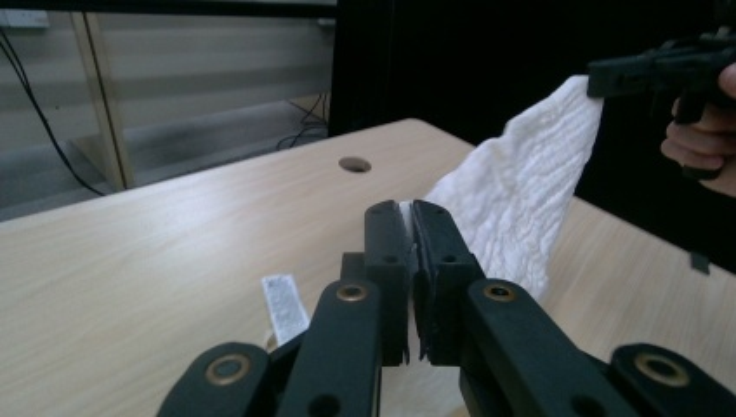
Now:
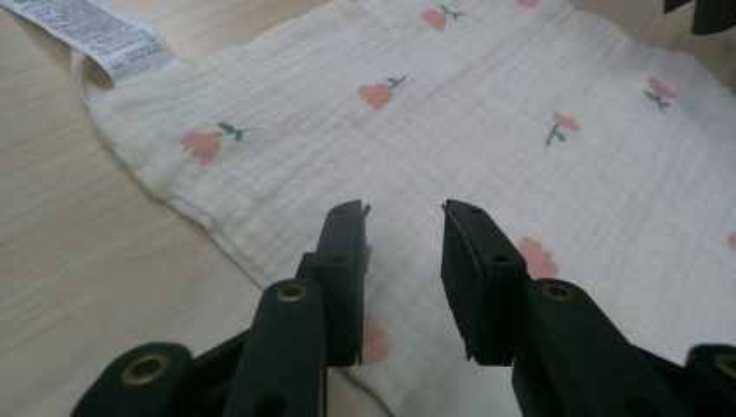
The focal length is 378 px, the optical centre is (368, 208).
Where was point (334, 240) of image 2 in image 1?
on the gripper
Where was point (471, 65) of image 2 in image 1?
hidden
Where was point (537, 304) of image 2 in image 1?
on the gripper
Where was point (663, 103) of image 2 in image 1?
hidden
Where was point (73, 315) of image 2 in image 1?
out of view
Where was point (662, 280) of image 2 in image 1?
out of view
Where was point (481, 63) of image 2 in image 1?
hidden
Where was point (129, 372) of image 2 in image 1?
on the gripper
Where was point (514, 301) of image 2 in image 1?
on the gripper
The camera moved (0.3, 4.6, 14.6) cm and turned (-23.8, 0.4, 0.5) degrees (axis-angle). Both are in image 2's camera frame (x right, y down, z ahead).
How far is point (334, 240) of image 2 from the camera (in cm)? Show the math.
Match in image 1: it moves with the camera, so can't triangulate
Estimated depth ≈ 8.3 cm
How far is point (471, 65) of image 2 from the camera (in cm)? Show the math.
Match in image 1: hidden, so can't triangulate
Estimated depth ≈ 20.7 cm
